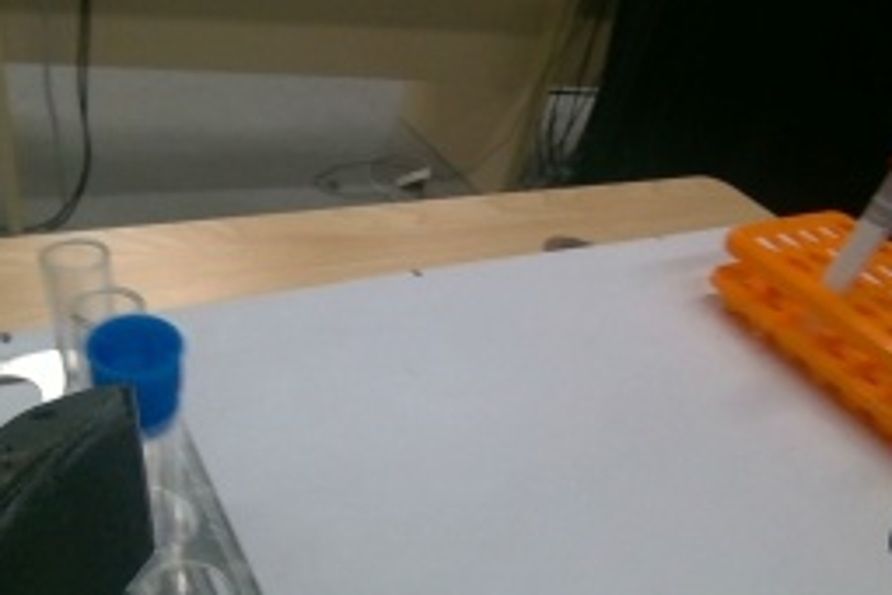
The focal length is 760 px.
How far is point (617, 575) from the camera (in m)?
0.287
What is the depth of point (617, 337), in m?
0.411
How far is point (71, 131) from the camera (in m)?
1.444
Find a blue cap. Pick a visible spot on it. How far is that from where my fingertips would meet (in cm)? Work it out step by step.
Where the fingertips would meet: pixel (504, 445), depth ≈ 11.4 cm
Blue cap: pixel (134, 344), depth ≈ 13.1 cm
Ahead = object depth − fingertip depth = 13.1 − 11.4 = 1.7 cm
Right of the fingertips ≈ -6.2 cm
Down from the fingertips ≈ -1.6 cm
Straight-line distance = √(ahead² + right² + down²) = √(1.7² + (-6.2)² + (-1.6)²) = 6.6 cm
